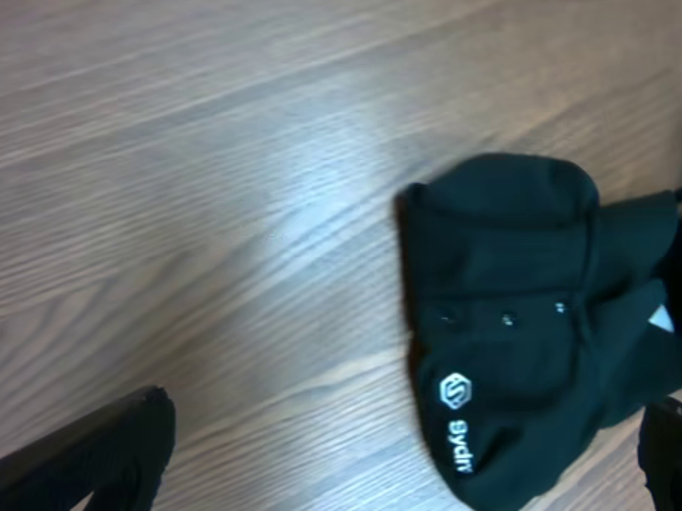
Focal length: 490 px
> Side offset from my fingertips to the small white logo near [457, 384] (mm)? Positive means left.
-34
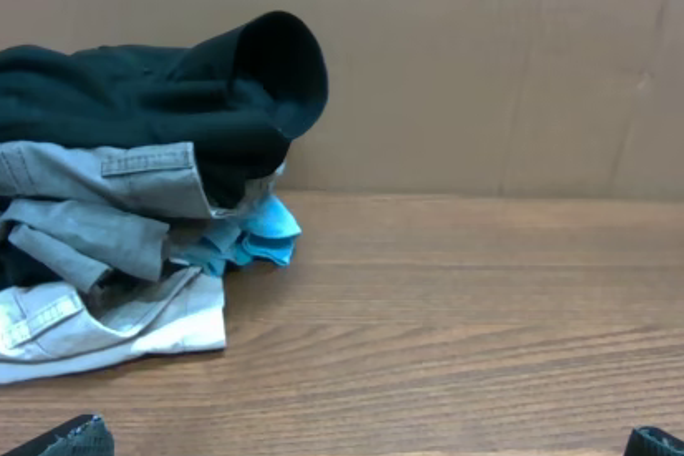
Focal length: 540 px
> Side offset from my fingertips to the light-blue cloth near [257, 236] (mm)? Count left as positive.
+99
